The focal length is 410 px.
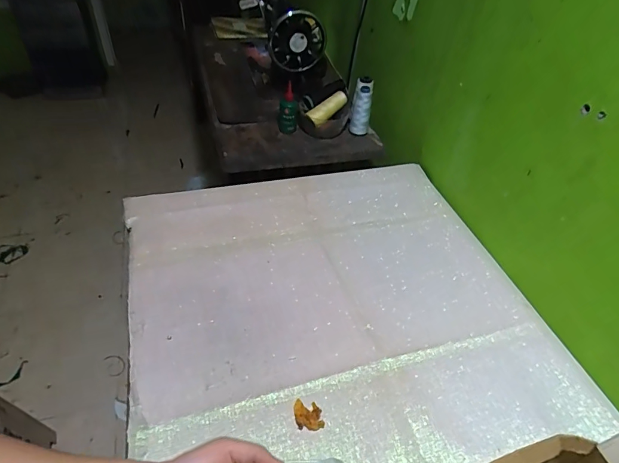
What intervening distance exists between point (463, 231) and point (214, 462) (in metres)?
0.595

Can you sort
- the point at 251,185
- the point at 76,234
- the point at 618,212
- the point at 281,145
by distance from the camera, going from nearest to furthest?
the point at 618,212 → the point at 251,185 → the point at 281,145 → the point at 76,234

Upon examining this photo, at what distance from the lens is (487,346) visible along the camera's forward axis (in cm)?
58.9

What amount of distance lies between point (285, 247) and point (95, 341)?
0.926m

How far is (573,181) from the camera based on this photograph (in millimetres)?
552

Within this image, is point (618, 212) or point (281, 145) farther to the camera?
point (281, 145)

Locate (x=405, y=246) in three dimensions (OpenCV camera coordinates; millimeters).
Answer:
(172, 26, 728)

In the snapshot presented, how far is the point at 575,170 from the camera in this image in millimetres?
546

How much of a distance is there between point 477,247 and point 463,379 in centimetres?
26.0

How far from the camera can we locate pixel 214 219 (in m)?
0.733

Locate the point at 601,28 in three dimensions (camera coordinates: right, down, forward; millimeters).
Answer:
(344, -239, 481)

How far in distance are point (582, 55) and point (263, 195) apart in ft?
1.753

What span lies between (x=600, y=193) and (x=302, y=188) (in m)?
0.487

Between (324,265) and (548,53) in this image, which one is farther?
(324,265)

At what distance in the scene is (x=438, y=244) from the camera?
72.7cm

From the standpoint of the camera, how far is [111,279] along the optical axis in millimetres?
1466

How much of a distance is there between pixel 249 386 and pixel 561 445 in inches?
13.71

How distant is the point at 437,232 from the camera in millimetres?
754

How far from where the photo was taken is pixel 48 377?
1.211 meters

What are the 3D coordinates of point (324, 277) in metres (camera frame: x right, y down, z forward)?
(0.025, 0.076, 0.670)

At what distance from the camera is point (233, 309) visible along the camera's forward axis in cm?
60.8

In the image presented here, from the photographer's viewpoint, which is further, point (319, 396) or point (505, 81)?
point (505, 81)

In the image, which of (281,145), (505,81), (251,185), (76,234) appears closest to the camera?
(505,81)
